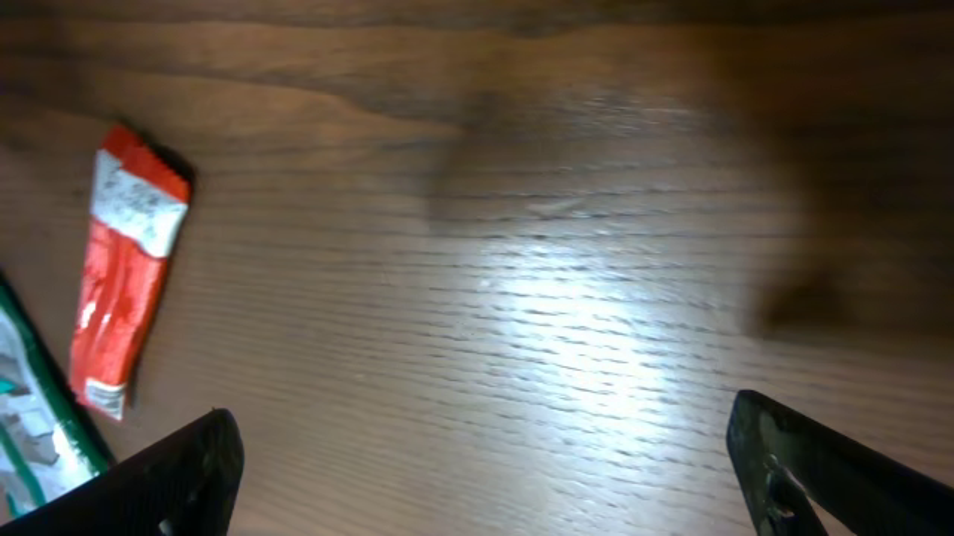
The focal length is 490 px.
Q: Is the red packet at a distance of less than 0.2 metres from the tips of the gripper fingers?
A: yes
